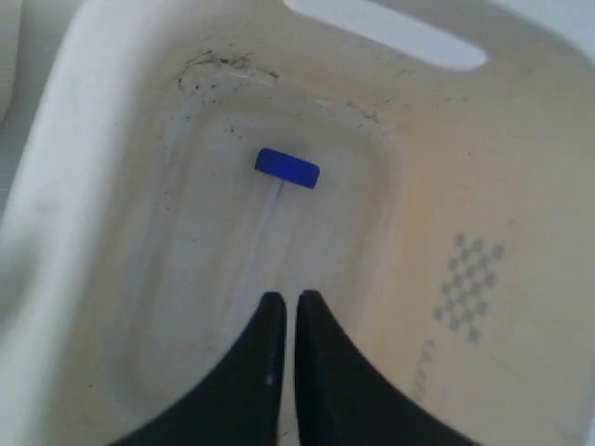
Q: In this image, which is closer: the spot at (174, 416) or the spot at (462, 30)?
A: The spot at (174, 416).
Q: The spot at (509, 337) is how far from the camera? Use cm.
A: 17.9 centimetres.
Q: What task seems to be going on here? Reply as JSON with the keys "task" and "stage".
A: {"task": "picking an item out of a bin", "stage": "gripper above the bin, item not yet grasped"}
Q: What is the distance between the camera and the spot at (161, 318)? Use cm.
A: 25.0 centimetres.
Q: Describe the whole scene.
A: The camera looks down into a pale, round-cornered plastic bin with some dark marks near its far end. Dark gripper fingers reach in from the bottom of the view, and a small item with a vivid end and a faint see-through body lies on the bin's floor. A patch of grey checkered marks shows on the right-hand wall.
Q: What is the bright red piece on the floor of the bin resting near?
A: It's blue, not red; it lies near one end wall.
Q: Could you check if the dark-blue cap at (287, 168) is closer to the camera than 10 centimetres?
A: No.
